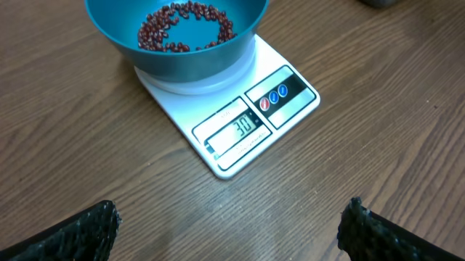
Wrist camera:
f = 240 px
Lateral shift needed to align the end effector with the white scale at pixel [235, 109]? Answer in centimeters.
right: 0.2 cm

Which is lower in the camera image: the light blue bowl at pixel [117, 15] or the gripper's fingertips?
the gripper's fingertips

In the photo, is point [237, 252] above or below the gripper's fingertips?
below

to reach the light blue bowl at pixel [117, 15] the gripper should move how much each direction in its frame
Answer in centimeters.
left: 11.8 cm, then up: 7.3 cm, then forward: 19.4 cm

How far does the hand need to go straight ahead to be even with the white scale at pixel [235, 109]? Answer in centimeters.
16.9 cm

